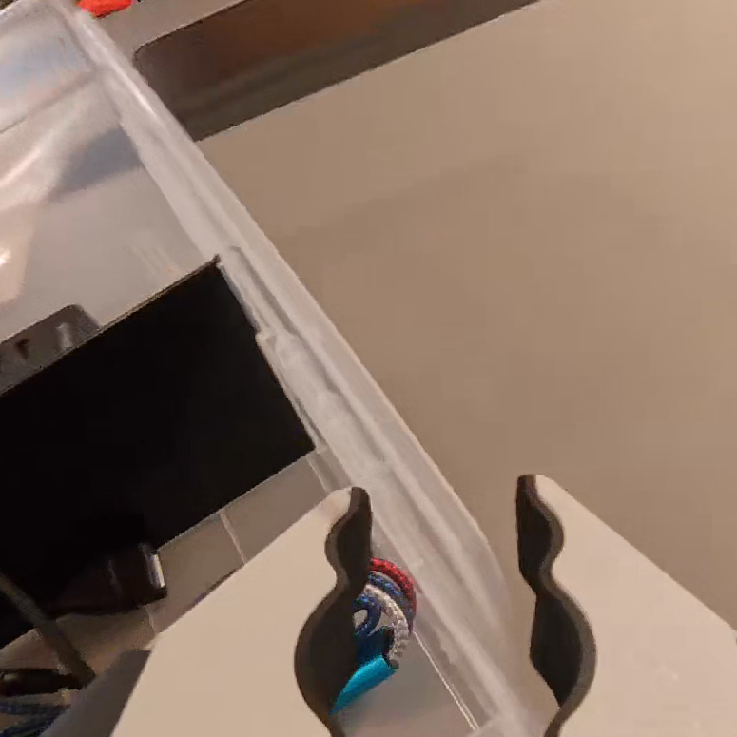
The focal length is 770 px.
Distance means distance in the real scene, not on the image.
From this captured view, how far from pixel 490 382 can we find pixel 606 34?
0.191 meters

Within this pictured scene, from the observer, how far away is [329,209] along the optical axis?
14.09 inches

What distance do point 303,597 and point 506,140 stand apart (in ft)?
0.919

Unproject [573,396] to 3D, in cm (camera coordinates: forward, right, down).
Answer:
(24.1, 6.6, 1.0)

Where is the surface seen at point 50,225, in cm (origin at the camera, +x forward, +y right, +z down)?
(41.3, -14.7, -6.0)

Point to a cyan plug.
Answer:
[363, 685]

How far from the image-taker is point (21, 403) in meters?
0.210

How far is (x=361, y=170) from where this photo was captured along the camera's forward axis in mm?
369

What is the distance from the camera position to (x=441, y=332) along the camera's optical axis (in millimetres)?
282

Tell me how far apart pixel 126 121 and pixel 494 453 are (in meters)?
0.164

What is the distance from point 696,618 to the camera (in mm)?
89

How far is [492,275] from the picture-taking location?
0.293 m

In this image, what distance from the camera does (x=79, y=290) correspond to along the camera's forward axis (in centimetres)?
38.9

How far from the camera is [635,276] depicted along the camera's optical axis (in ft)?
0.871
